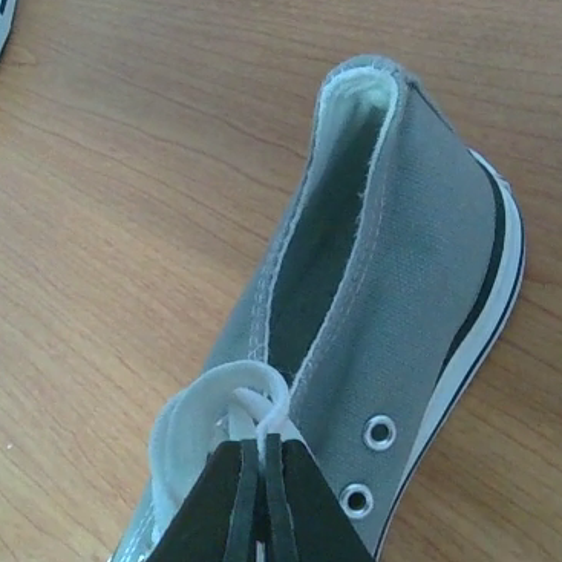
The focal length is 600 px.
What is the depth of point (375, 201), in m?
0.140
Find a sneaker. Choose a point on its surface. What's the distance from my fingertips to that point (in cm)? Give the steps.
Where the fingertips would meet: at (259, 470), depth ≈ 9.5 cm
Sneaker: at (366, 320), depth ≈ 14.4 cm
Forward = object depth - fingertip depth = 14.4 - 9.5 = 4.9 cm
Right of the fingertips ≈ 2.6 cm
Down from the fingertips ≈ -1.9 cm
Total distance = √(forward² + right² + down²) = √(4.9² + 2.6² + (-1.9)²) = 5.9 cm
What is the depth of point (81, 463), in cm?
24.8
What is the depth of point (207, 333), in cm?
23.2
